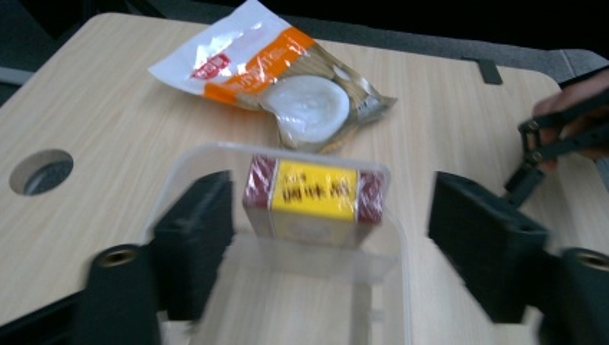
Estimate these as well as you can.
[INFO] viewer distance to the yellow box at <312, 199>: 14.0 centimeters
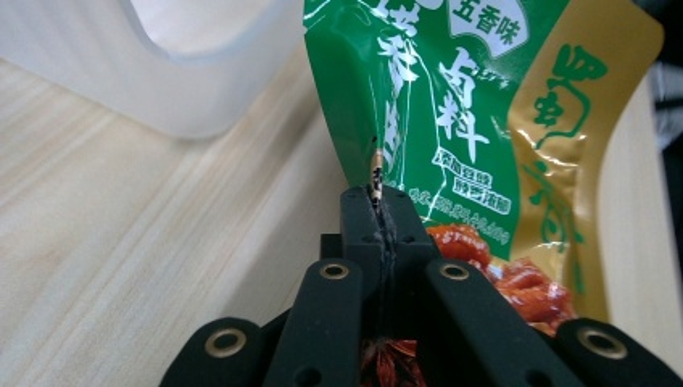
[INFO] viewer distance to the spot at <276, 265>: 13.3 centimeters
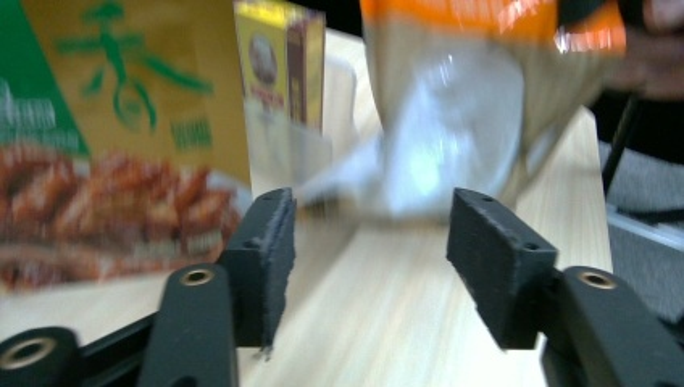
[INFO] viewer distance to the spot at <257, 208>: 9.1 centimeters
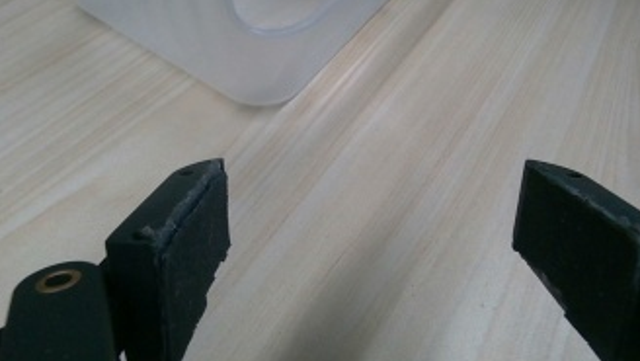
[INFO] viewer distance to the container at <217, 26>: 15.0 centimeters
